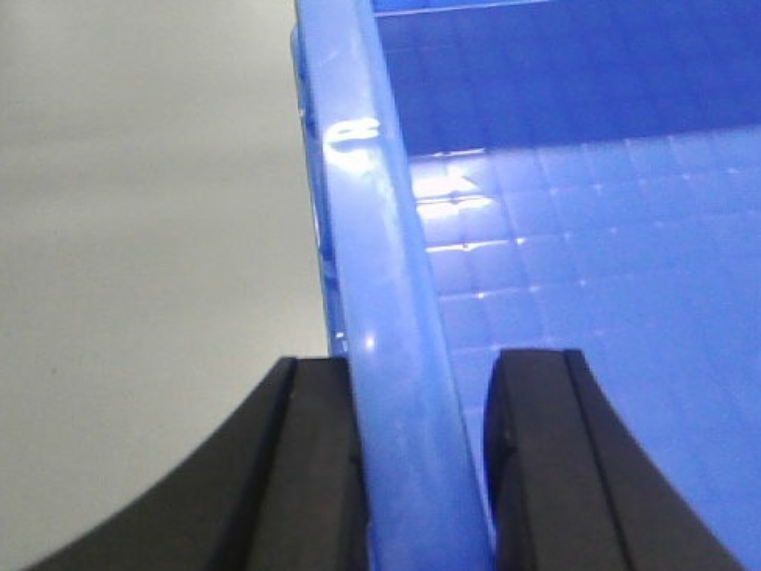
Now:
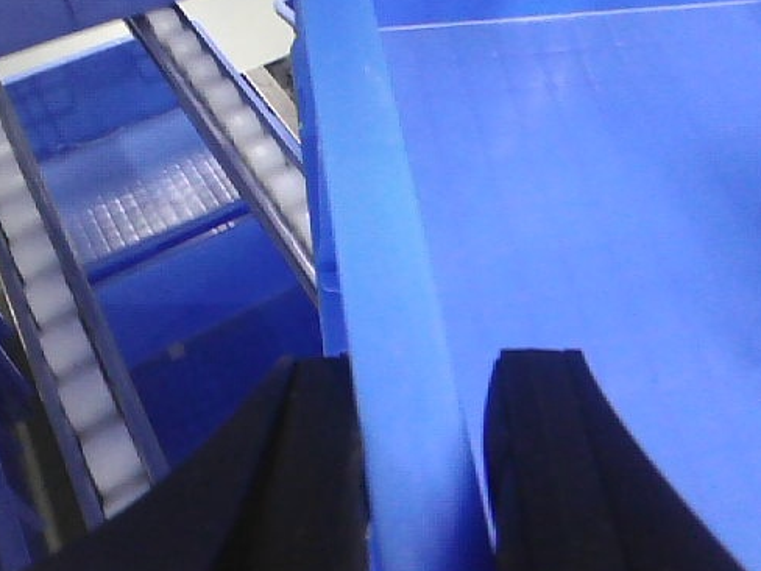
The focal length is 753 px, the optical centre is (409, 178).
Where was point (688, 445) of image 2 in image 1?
[690, 422]
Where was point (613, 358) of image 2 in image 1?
[616, 335]
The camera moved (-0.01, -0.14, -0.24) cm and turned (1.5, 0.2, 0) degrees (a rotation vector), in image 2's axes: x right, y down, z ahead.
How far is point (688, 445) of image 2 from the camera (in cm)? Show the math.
In image 1: (690, 422)
Lens distortion: small
With the camera's turn undone = (690, 422) rotated by (-1.5, -0.2, 0) degrees = (689, 444)
Shift in x = 689 - 688 = 1 px, too small to triangulate
Depth by eye: about 27.3 cm
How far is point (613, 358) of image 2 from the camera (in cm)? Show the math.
In image 1: (616, 335)
Lens distortion: small
With the camera's turn undone = (616, 335) rotated by (-1.5, -0.2, 0) degrees = (614, 356)
Shift in y = 356 - 358 = -2 px, too small to triangulate
Depth by eye: about 28.8 cm
